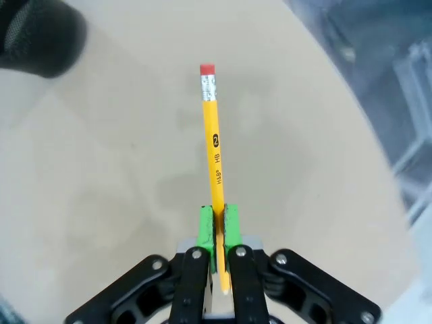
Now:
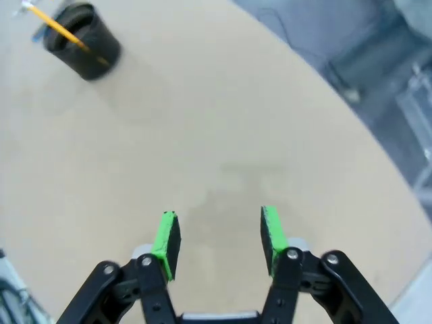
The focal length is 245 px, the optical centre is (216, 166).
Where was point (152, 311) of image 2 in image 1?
on the gripper
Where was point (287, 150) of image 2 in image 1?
[292, 183]
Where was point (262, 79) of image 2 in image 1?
[272, 86]
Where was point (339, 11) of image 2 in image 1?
out of view
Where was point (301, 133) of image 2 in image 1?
[312, 163]
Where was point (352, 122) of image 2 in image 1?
[371, 148]
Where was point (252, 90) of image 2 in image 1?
[257, 101]
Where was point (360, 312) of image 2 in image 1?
on the gripper
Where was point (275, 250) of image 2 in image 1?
on the gripper
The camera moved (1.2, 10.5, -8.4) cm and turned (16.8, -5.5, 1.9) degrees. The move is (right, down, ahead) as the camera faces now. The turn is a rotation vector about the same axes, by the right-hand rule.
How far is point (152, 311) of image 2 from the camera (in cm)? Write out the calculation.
Same point in image 1: it moves with the camera, so can't triangulate
Depth by eye ≈ 7.3 cm
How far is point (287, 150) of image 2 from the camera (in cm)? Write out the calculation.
Same point in image 1: (292, 183)
Lens distortion: small
Corrected for the turn = (292, 183) rotated by (-16.8, 5.5, -1.9) degrees = (327, 258)
Shift in y = 258 − 150 = 108 px
Pixels from centre = 258 − 166 = 92 px
Depth = (focal length × move down − pixels from centre × move ahead) / shift = (245 × 10.5 − 92 × (-8.4)) / 108 = (2572.5 − (-772.8)) / 108 = 3345.3 / 108 = 31.0 cm
